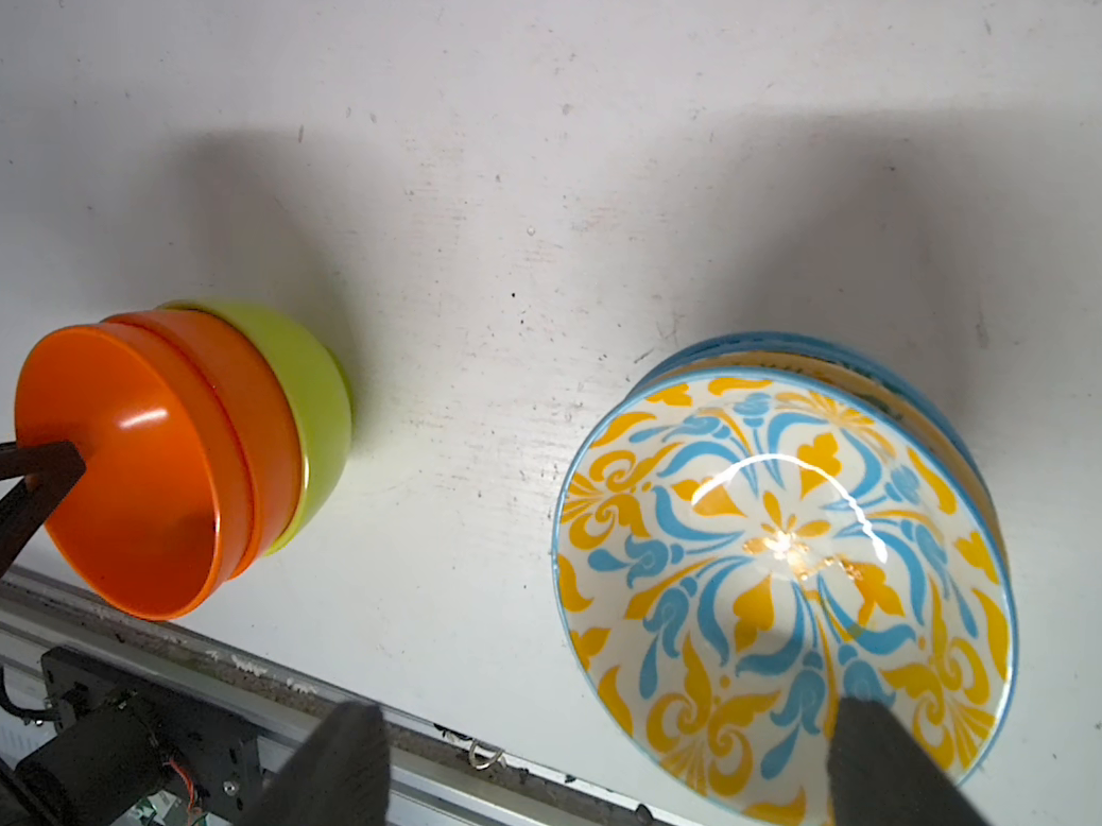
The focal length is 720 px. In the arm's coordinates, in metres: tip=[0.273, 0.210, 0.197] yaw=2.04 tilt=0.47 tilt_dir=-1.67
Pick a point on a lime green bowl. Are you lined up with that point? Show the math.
Lime green bowl: pixel (312, 410)
Where the gripper would land: (784, 419)
Offset right in the picture ≈ -0.195 m
Offset up in the picture ≈ -0.026 m
Picture right, in the arm's axes = (cos(yaw), sin(yaw)) = (cos(2.04), sin(2.04)) = (-0.452, 0.892)
Picture up, in the arm's axes = (-sin(yaw), cos(yaw)) = (-0.892, -0.452)
Move = offset right × picture right + offset up × picture up = -0.195 × (-0.452, 0.892) + (-0.026) × (-0.892, -0.452) = (0.111, -0.162) m
New position = tip + move = (0.273, 0.210) + (0.111, -0.162) = (0.384, 0.048) m
Length of the move = √(0.111² + (-0.162)²) = 0.196 m
Lined up (within 0.02 m)? 0.196 ≥ 0.02, so no
